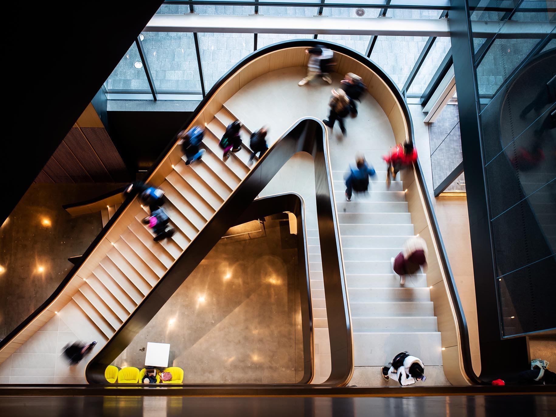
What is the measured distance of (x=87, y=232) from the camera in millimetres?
15013

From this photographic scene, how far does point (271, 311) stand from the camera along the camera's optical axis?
13170mm

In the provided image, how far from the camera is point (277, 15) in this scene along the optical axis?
1013 cm

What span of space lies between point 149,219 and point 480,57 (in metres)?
8.14

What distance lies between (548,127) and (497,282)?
2.76 meters

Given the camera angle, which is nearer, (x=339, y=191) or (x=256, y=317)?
(x=339, y=191)

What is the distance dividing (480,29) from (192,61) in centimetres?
741

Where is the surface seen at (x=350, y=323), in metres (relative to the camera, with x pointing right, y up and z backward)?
(0.98, -1.57, -5.23)

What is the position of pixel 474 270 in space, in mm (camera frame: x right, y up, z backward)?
(3904, -1227, -7671)

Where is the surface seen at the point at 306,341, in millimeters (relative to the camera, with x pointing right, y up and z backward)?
(677, -3186, -9157)

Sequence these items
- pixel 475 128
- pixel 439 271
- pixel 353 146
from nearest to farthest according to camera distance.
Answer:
pixel 439 271, pixel 475 128, pixel 353 146

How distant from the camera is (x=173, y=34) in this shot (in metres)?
10.6

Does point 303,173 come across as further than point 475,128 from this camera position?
Yes

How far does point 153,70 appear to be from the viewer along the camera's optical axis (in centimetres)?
1119

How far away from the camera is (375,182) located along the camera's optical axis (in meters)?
9.11

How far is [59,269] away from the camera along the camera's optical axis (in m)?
14.4

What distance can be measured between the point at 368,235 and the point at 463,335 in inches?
108

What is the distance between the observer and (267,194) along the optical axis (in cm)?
1089

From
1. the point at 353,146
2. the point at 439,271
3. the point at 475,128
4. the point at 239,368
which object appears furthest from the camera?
the point at 239,368

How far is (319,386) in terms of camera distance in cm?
359

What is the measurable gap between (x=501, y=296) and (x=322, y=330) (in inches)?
134

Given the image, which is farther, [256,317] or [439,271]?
[256,317]

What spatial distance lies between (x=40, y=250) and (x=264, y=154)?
11.0m
